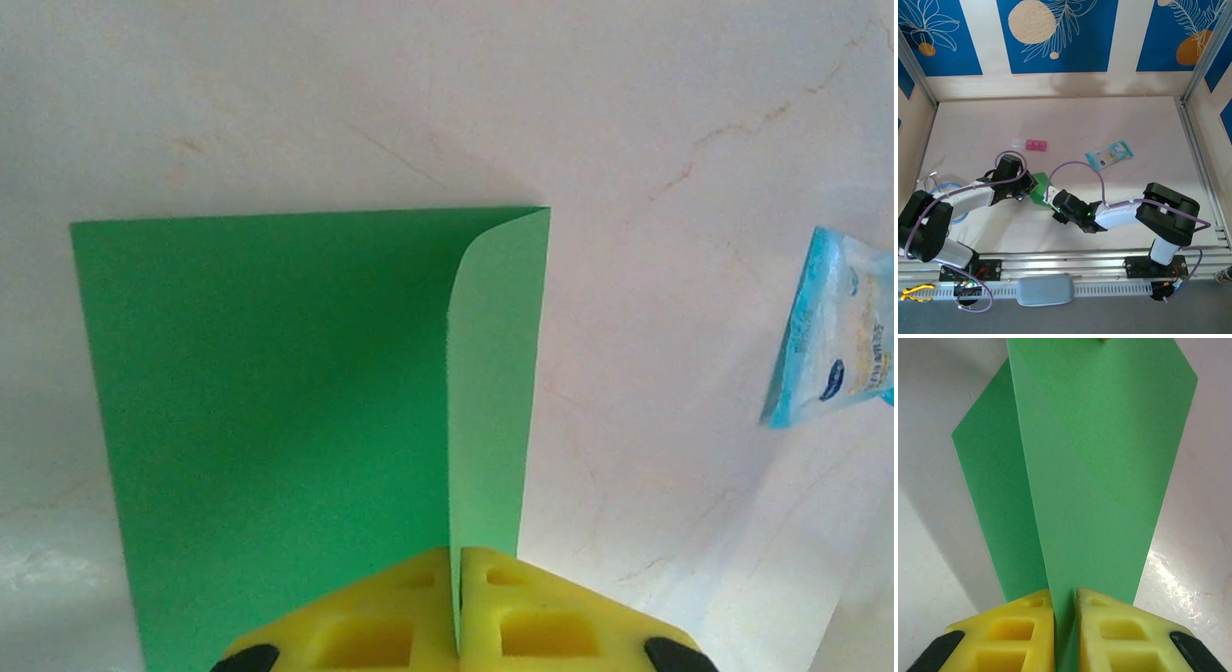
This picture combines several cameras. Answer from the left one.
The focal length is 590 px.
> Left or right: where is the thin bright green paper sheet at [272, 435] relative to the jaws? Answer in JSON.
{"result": "left"}
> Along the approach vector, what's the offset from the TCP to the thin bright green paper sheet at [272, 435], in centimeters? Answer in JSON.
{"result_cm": 2.1}
